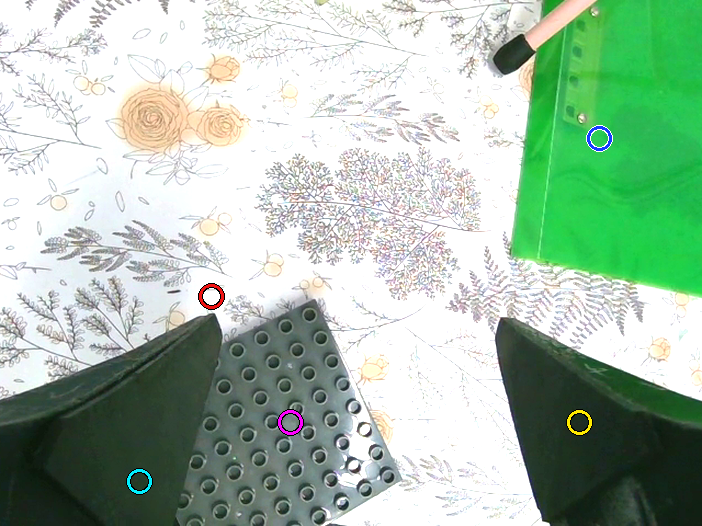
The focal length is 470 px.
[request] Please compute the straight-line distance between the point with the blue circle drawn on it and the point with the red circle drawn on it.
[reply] 30.5 cm
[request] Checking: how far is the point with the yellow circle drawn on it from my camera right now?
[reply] 9.1 cm
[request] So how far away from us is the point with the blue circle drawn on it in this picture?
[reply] 35.2 cm
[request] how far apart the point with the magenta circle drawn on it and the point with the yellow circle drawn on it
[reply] 22.3 cm
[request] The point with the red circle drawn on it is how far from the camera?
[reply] 29.6 cm
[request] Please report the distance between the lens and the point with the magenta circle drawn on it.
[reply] 28.8 cm
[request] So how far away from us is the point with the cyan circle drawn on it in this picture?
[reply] 9.6 cm
